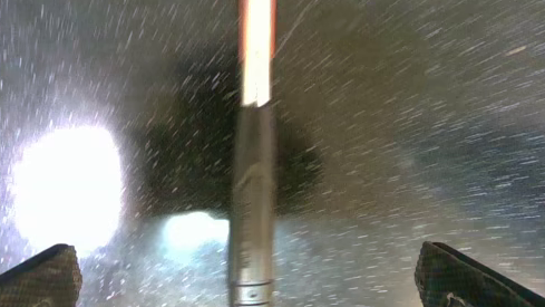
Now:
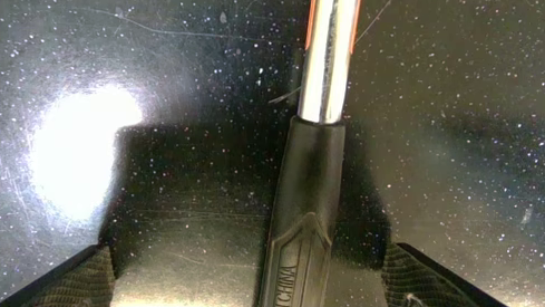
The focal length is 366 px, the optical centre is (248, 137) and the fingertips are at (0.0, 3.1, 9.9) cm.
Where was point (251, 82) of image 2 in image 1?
[214, 102]
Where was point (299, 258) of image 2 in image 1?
[252, 196]
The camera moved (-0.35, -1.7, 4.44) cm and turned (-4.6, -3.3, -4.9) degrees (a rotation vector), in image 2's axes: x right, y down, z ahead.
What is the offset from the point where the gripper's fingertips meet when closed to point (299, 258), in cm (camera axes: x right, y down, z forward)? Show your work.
Match in image 1: (252, 196)
Lens distortion: small
With the camera's turn undone = (252, 196) rotated by (4.6, 3.3, 4.9) degrees = (269, 167)
Disparity in y = 167 - 258 = -91 px
Pixels from centre = 167 - 137 = 30 px
Depth = (focal length × move down - pixels from centre × move ahead) / disparity = (366 × (-1.7) - 30 × 4.44) / (-91) = (-622.2 - 133.2) / (-91) = -755.4 / (-91) = 8.3 cm
Right of the camera = (x - centre x) × depth / focal length = (299 - 248) × 8.3 / 366 = 1.2 cm
Down from the camera = (y - centre y) × depth / focal length = (258 - 137) × 8.3 / 366 = 2.7 cm
From the fingertips = (right, down, depth) - fingertips = (1.2, 2.7, 8.3) - (0.0, 3.1, 9.9) = (1.2, -0.4, -1.6) cm
Between the fingers? maybe
